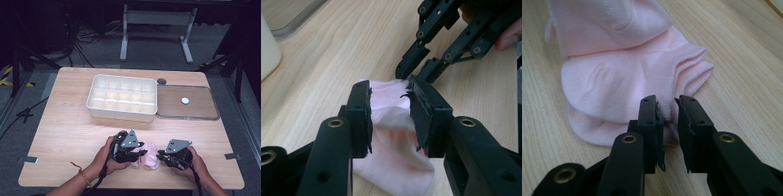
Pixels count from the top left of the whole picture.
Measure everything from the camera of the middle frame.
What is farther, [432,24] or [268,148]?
[432,24]

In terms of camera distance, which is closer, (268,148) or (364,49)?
(268,148)

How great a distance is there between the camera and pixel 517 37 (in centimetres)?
14.2

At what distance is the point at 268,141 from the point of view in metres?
0.154

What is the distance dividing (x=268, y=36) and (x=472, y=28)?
0.196 meters

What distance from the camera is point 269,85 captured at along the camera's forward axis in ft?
0.610

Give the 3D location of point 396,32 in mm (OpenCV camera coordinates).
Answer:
(7, -91, 247)

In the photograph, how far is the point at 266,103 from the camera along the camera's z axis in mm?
174

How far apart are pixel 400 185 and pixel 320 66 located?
0.155 meters

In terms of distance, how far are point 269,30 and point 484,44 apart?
0.206m

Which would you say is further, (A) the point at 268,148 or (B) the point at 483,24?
(B) the point at 483,24

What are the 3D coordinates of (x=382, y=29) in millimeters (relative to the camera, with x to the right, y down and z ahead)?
(-12, -96, 248)

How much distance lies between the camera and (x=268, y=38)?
0.174 meters

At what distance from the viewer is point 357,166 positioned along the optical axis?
146 mm

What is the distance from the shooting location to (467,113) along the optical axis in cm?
18.5

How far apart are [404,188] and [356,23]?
0.721 ft

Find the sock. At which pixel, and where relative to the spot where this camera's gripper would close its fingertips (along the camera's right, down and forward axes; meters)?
[389, 163], offset (-0.003, 0.052, 0.035)

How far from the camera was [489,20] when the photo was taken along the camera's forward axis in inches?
5.57
